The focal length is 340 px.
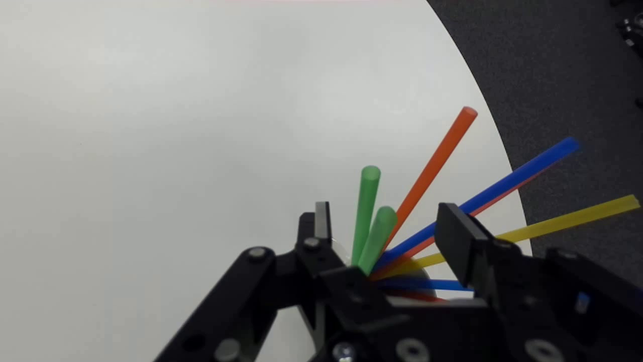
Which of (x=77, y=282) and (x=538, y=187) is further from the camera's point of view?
(x=538, y=187)

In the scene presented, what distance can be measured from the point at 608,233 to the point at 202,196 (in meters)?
2.283

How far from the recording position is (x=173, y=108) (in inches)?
13.44

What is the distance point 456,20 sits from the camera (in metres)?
1.818

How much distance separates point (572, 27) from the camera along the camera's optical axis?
2311 mm

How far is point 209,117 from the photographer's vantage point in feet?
1.163

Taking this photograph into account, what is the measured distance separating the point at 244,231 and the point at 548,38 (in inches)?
99.72

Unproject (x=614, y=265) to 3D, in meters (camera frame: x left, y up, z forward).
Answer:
(-1.552, -0.444, 1.794)

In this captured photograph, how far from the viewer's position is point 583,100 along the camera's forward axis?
211.6 centimetres

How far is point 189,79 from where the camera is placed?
357mm

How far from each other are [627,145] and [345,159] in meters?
2.651

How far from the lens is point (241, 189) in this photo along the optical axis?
348mm

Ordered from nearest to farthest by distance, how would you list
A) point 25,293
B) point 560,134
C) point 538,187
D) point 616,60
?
point 25,293
point 538,187
point 560,134
point 616,60

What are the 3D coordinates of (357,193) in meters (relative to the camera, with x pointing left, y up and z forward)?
(-0.048, -0.016, 0.401)

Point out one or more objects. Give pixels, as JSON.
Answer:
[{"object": "blue straw", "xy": [517, 178]}, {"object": "orange straw", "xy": [434, 166]}, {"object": "yellow straw", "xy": [567, 219]}]

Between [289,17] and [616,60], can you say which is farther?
[616,60]

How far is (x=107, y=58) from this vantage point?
32.9cm

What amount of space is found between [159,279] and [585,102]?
262.0 cm
